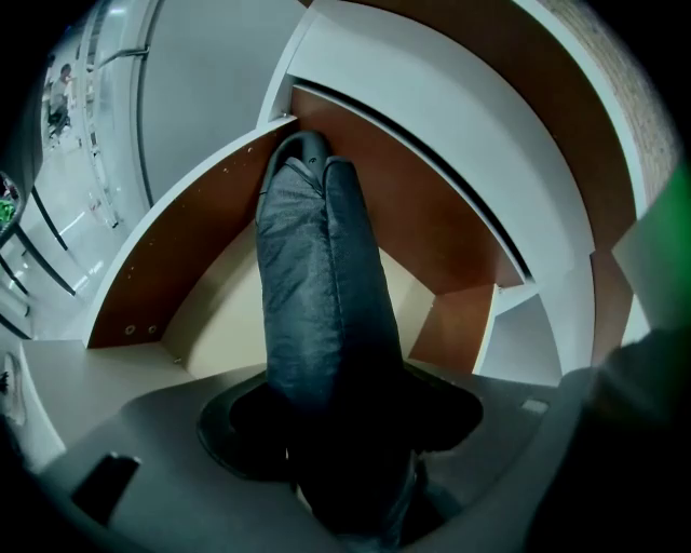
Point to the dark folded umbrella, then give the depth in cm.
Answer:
(319, 291), 8.2 cm

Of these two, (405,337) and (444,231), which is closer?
(444,231)

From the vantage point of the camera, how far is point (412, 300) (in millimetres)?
224

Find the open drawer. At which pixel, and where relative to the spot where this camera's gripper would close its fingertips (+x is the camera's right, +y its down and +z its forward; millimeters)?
(205, 227), offset (-138, -102, 14)

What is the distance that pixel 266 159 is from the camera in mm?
132

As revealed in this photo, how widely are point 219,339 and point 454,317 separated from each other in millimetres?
282

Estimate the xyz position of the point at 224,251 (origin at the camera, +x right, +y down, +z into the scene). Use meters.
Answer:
(-0.144, -0.034, 0.170)

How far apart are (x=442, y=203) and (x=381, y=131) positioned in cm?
7.8

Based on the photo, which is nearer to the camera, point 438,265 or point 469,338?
point 469,338

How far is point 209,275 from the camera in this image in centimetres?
16.1

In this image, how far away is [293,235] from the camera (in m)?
0.09

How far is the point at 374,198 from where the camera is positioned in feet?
0.54

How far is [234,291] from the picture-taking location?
166 mm

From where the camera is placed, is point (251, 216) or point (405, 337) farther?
point (405, 337)

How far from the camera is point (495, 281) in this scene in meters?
0.15

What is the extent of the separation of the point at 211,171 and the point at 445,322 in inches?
11.33

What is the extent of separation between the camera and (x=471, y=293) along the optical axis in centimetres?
17.5

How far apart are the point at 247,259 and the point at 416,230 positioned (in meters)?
0.19

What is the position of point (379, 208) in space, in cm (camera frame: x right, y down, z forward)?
(4.0, -7.8, 17.2)
